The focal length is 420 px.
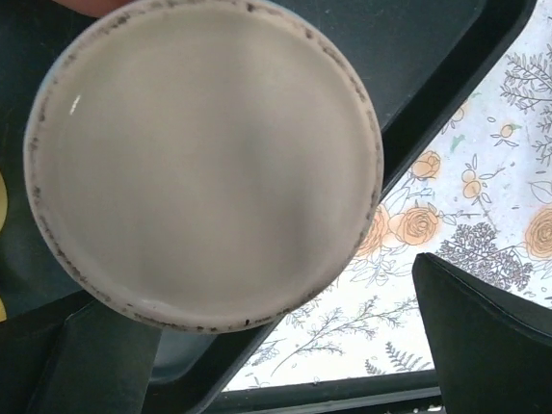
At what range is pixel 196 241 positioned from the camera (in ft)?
0.290

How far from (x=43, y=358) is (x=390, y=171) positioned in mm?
187

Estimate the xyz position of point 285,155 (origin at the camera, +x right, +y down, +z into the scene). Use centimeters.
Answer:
(0.2, -1.1, 8.7)

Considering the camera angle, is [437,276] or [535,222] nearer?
[437,276]

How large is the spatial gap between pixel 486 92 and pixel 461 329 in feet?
0.617

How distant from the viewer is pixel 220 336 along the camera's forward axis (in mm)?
256

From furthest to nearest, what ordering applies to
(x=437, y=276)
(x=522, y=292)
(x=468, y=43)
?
(x=522, y=292) > (x=468, y=43) > (x=437, y=276)

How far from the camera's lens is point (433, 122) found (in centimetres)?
21.6

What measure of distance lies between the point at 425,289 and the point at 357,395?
0.200 metres

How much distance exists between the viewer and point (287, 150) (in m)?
0.086

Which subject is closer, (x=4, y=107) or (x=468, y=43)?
(x=4, y=107)

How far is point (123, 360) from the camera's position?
4.30 inches

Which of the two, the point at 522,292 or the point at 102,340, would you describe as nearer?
the point at 102,340

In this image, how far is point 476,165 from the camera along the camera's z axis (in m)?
0.255

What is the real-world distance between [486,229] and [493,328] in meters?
0.209

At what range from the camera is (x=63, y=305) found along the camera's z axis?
9.7cm

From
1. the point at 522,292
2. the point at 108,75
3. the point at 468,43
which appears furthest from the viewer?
the point at 522,292

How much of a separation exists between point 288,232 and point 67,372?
2.04 inches

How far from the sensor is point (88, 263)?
3.36 inches

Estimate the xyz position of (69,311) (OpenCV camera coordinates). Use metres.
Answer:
(-0.044, 0.023, 0.092)

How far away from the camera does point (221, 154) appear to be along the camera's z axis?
8.5 centimetres

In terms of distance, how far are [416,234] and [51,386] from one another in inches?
8.96

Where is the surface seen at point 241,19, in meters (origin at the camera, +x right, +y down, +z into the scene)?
(-0.006, -0.035, 0.077)
